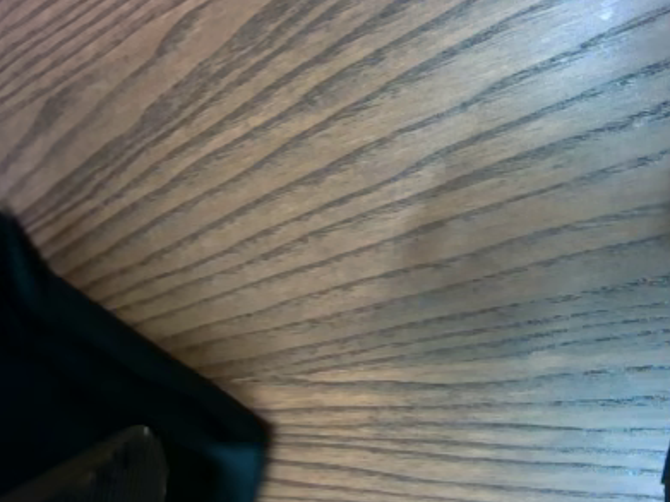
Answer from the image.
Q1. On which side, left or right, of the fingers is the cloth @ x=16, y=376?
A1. left

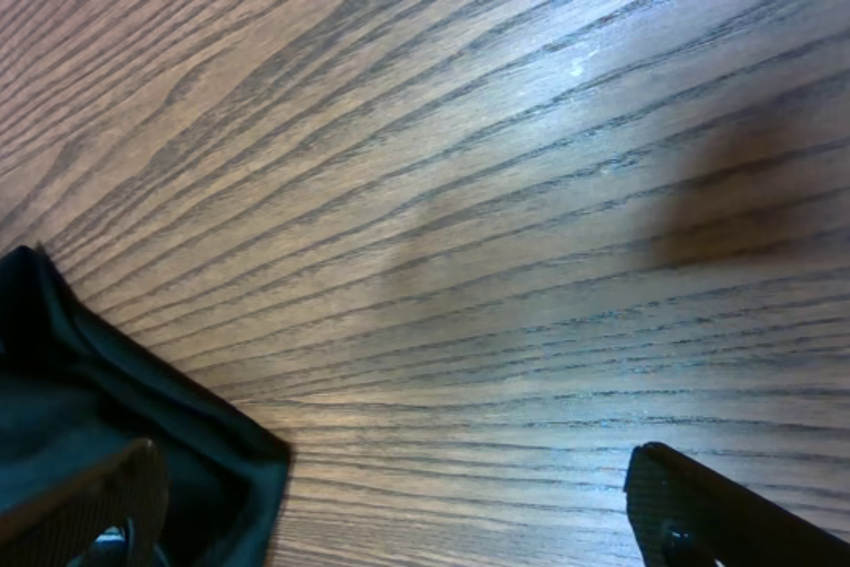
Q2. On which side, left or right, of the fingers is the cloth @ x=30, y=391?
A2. left

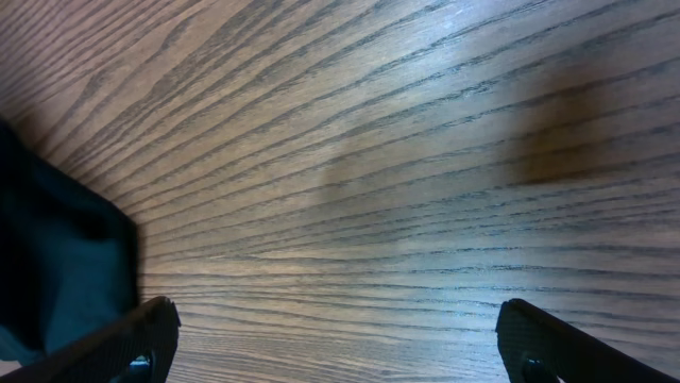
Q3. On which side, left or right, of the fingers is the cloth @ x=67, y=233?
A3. left

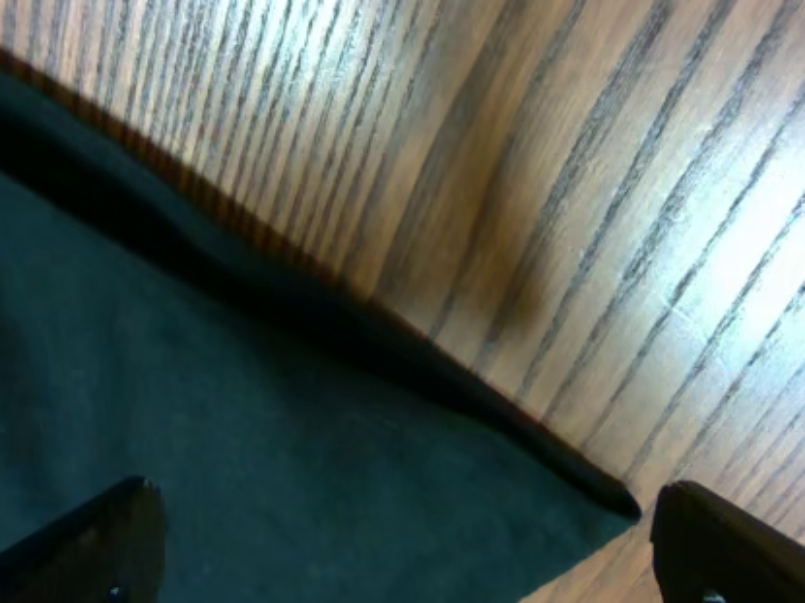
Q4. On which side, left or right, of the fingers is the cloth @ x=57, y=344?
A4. left

